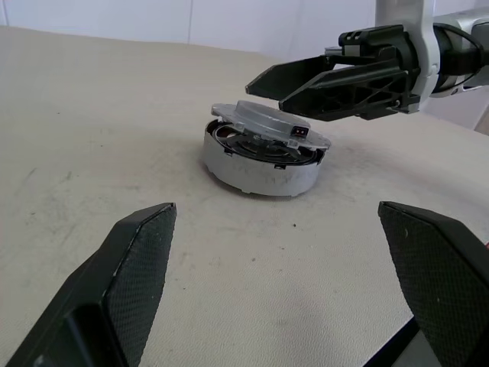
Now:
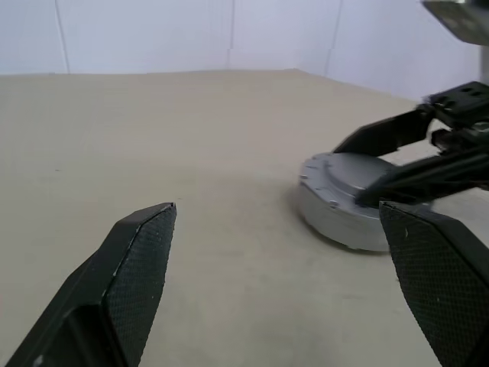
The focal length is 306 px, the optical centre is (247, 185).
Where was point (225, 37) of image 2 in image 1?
[186, 12]
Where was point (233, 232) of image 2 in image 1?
[136, 174]
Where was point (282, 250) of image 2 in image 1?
[180, 191]
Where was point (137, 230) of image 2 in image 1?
on the gripper
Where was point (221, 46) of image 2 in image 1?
[181, 20]
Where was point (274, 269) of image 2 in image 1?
hidden
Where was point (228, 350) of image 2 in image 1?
hidden
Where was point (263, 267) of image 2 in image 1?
[155, 203]
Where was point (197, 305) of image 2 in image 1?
[76, 226]
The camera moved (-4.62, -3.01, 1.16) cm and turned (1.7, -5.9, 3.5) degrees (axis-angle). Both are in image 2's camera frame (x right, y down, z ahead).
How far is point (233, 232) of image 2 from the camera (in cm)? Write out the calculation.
In image 1: (136, 174)
Lens distortion: small
With the camera's turn undone = (136, 174) rotated by (-1.7, 5.9, -3.5) degrees = (170, 189)
Shift in x = 170 - 233 = -63 px
Pixels from centre = 170 - 247 = -77 px
Depth = (focal length * move right - pixels from centre * move ahead) / shift = (306 * (-4.62) - (-77) * 1.16) / (-63) = (-1413.72 - (-89.32)) / (-63) = -1324.4 / (-63) = 21.0 cm
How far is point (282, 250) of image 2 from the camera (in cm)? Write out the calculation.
In image 1: (180, 191)
Lens distortion: small
With the camera's turn undone = (180, 191) rotated by (-1.7, 5.9, -3.5) degrees = (213, 203)
Shift in x = 213 - 282 = -69 px
Pixels from centre = 213 - 247 = -34 px
Depth = (focal length * move right - pixels from centre * move ahead) / shift = (306 * (-4.62) - (-34) * 1.16) / (-69) = (-1413.72 - (-39.44)) / (-69) = -1374.28 / (-69) = 19.9 cm
